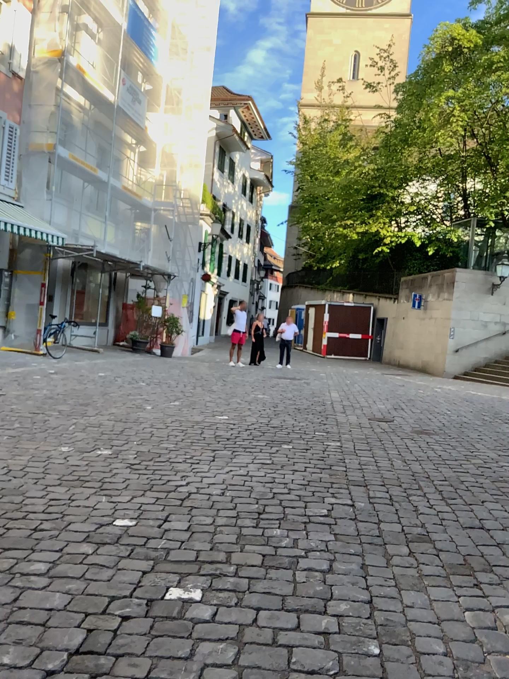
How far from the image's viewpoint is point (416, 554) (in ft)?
9.92

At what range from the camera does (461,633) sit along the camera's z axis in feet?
7.45

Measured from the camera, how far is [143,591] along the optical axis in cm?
242

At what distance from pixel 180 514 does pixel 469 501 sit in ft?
6.76

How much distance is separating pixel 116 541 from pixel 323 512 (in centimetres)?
133

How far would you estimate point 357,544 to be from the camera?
310cm

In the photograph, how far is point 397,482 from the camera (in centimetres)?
434

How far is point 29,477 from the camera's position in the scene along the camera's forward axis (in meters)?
3.85

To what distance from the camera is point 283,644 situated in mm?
2096

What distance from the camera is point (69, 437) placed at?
16.1ft

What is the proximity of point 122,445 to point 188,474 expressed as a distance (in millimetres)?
892

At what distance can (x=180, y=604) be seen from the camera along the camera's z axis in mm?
2328

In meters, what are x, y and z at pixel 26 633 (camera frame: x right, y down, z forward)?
(-0.82, 1.09, 2.06)

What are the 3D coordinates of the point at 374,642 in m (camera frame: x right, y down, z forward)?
(0.46, 1.17, 2.16)

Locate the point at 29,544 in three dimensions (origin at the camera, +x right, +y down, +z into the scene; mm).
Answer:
(-1115, 1052, 2826)
